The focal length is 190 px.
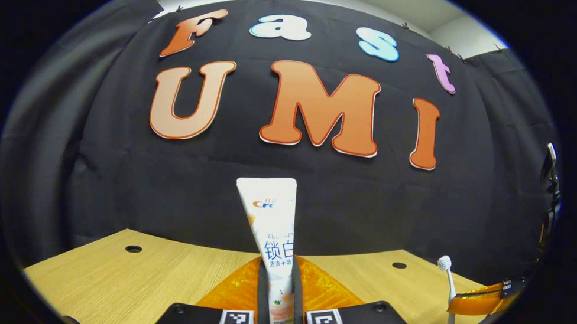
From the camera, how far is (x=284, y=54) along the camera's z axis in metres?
0.57

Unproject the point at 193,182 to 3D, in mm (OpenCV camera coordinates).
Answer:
(-291, 66, 522)

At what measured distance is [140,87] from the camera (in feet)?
1.66

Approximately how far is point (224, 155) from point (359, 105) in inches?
18.55

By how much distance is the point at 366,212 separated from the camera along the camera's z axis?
1.902ft

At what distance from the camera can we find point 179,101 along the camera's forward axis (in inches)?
20.60

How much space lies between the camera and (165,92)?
20.41 inches

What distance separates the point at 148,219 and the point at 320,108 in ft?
2.36

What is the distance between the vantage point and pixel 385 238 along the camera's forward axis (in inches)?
22.64

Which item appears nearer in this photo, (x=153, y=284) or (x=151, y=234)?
(x=153, y=284)

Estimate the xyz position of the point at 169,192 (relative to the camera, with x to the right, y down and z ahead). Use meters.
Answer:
(-0.378, 0.100, 0.512)

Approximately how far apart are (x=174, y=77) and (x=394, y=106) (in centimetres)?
80.5

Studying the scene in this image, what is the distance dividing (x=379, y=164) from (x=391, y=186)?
0.329 feet

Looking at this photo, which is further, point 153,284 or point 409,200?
point 409,200

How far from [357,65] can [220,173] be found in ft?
2.14

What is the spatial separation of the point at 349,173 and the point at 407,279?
0.42m

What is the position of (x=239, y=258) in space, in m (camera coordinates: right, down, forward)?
(-0.144, 0.325, 0.481)

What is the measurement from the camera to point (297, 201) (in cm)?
55.5

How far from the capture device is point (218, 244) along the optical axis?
524 millimetres

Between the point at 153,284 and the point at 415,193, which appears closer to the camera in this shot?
the point at 153,284

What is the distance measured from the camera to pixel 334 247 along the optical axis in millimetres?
563
